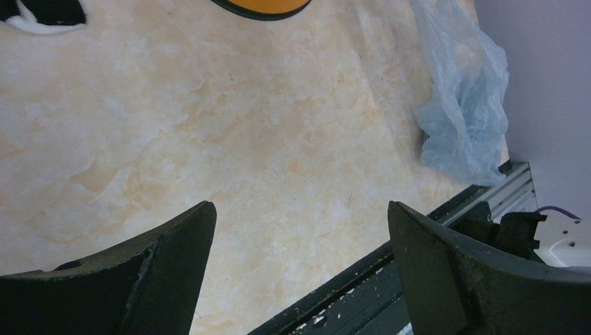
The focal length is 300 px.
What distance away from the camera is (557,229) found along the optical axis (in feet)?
1.42

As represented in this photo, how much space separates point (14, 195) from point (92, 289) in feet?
1.00

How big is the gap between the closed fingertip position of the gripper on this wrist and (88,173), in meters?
0.27

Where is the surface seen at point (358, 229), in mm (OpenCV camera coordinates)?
(91, 97, 474)

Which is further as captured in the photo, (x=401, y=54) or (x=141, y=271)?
(x=401, y=54)

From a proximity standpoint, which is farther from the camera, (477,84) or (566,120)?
(566,120)

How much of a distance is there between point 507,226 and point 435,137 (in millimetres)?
186

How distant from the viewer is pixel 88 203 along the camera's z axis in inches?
11.91

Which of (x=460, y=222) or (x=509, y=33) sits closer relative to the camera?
(x=460, y=222)

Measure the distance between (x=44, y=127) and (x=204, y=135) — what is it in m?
0.15

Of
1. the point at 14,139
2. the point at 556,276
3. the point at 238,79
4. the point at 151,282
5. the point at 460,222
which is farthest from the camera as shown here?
the point at 460,222

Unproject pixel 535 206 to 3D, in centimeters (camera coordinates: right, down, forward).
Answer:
(59.6, 9.8, 75.5)

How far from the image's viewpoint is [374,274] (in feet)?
1.59

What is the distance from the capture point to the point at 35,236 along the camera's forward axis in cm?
28.1

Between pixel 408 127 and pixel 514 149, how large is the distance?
41.8 cm

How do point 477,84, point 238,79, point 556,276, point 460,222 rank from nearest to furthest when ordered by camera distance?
point 556,276, point 238,79, point 477,84, point 460,222

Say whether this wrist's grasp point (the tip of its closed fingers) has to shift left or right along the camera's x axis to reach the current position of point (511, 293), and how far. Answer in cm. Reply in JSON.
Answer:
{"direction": "right", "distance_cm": 4.3}

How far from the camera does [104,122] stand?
0.31m

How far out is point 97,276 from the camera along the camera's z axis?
0.211 feet

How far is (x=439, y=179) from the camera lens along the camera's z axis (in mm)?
576

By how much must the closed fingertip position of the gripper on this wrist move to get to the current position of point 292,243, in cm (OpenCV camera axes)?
(-1.1, 8.6, 26.7)

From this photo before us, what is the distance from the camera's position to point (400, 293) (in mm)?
509

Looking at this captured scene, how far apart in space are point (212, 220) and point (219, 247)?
23.6cm

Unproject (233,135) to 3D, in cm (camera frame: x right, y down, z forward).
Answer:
(-8.4, -4.1, 38.0)

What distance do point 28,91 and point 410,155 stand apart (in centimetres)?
52.4

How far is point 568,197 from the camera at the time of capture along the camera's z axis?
0.70 meters

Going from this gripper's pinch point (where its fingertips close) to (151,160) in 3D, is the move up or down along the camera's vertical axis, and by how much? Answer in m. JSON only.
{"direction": "up", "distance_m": 0.028}
